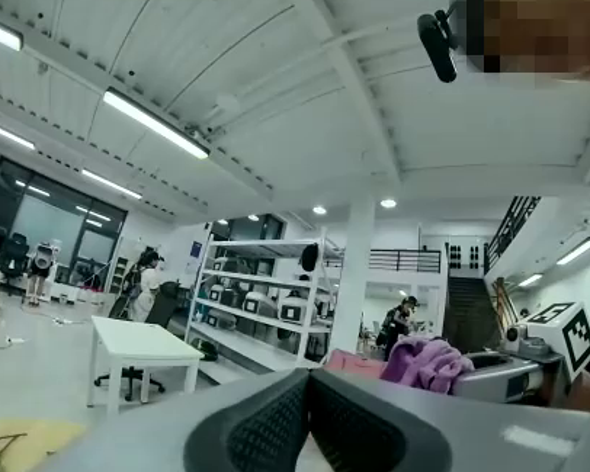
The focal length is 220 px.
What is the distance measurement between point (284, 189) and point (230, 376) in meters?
2.880

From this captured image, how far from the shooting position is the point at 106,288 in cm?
423.5

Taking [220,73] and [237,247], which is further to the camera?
[237,247]

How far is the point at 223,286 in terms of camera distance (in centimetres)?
316.4

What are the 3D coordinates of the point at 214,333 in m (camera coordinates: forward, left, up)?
(2.742, 1.118, -1.317)

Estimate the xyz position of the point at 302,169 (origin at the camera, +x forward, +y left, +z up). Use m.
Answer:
(2.951, -0.105, 0.909)

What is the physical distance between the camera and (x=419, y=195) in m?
2.268

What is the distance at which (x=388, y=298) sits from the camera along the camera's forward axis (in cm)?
817.8

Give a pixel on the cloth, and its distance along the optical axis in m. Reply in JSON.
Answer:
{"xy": [425, 362], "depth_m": 0.179}

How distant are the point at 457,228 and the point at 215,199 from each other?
816.1 cm

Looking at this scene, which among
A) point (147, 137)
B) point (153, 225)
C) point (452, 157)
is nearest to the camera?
point (452, 157)

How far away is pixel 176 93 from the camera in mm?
1973

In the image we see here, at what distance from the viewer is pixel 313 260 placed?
85.29 inches

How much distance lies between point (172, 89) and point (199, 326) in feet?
9.808

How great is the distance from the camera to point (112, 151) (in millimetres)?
3131

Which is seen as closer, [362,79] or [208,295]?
[362,79]

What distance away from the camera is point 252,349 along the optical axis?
240.2cm

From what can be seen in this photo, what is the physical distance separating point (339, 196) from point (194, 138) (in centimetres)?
191.9
